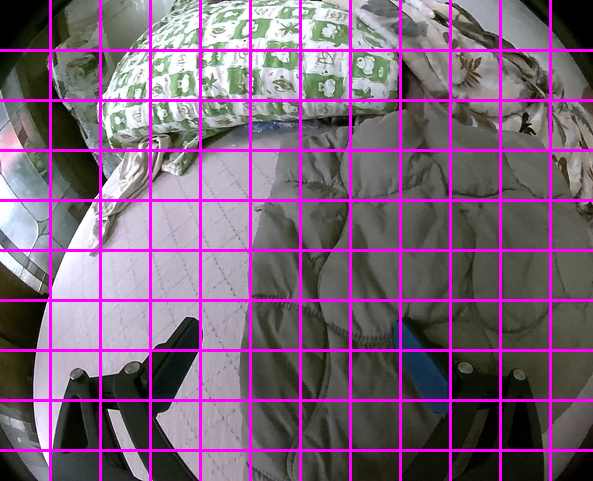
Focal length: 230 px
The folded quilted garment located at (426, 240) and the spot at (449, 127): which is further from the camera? spot at (449, 127)
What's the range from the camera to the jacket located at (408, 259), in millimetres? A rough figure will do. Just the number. 113
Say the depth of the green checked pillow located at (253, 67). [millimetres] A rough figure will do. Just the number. 197
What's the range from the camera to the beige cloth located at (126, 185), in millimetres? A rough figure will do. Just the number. 287
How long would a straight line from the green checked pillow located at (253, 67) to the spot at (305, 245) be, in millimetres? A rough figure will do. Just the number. 228
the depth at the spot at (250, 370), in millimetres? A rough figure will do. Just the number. 105
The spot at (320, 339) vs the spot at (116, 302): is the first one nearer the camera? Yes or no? yes
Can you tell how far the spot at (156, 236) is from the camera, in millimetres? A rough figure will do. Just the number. 255
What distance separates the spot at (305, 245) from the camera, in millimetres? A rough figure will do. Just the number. 145
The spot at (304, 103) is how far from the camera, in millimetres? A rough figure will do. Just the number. 240
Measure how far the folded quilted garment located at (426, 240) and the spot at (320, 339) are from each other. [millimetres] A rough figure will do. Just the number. 80
